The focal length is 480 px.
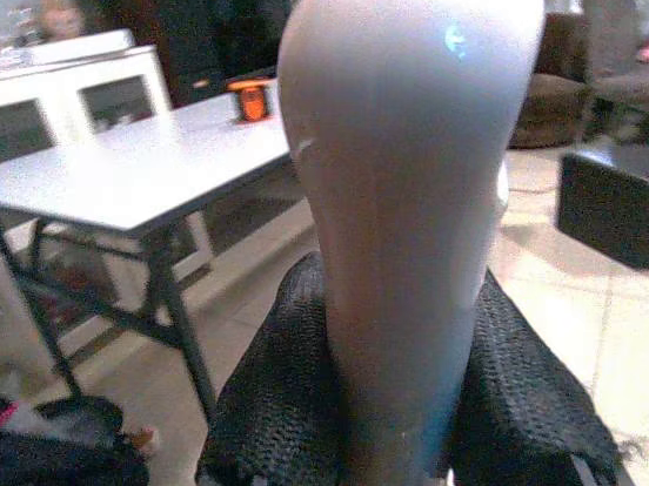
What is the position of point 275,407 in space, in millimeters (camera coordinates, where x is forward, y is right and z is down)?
(59, -6, 20)

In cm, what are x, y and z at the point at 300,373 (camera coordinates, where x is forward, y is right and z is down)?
(6.2, -0.3, 1.7)

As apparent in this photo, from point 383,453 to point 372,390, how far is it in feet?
0.035

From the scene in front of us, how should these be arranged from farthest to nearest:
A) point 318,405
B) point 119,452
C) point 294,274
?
point 119,452
point 294,274
point 318,405

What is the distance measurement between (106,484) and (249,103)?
773 mm

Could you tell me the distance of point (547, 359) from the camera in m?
0.074

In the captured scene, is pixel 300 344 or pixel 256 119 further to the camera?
pixel 256 119

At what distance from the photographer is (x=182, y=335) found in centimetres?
70.5

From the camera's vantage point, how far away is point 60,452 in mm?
826

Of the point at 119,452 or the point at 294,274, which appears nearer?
the point at 294,274

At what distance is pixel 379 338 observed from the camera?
0.059m

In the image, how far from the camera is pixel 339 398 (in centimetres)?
6.4

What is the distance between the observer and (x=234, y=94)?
1.003 meters

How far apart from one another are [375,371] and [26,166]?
42.22 inches

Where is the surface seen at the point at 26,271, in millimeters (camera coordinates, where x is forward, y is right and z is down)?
(970, -592, 57)

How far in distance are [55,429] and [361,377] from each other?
110.4 centimetres

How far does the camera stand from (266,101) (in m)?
1.006

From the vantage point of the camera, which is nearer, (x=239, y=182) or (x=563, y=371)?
(x=563, y=371)

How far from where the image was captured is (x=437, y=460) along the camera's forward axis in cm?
6.8

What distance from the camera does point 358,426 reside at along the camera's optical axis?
68 millimetres

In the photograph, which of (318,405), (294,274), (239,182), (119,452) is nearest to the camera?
(318,405)

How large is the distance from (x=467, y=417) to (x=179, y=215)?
595 mm
